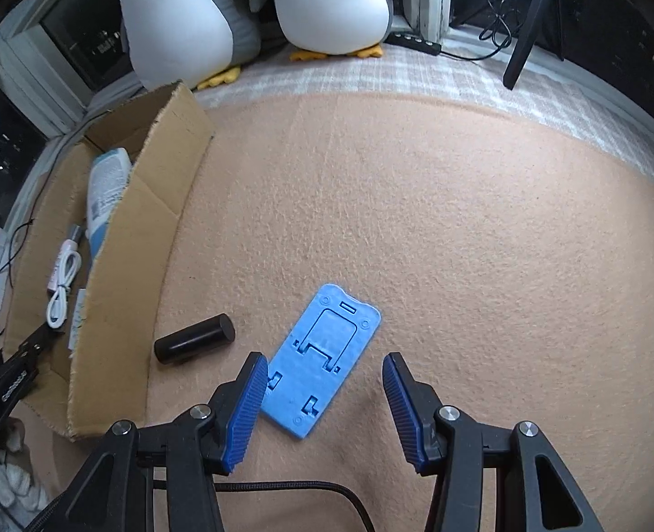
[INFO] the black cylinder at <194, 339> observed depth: 13.8 centimetres
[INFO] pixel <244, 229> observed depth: 17.5 centimetres
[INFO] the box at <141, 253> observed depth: 14.3 centimetres
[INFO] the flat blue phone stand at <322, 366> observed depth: 13.2 centimetres
